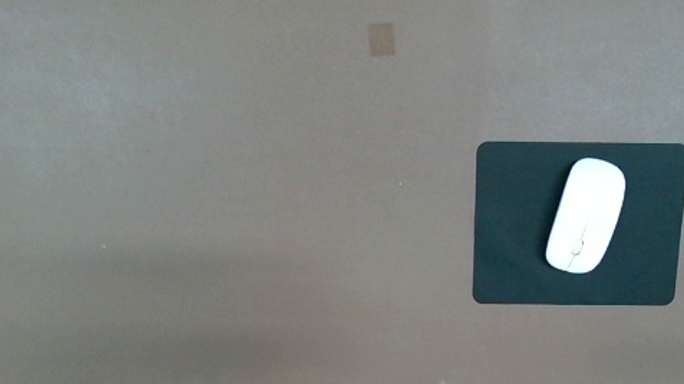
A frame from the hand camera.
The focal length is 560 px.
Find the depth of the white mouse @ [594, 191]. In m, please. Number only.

0.528

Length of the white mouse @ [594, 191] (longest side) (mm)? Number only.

111

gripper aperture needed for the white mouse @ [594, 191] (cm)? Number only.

5.9

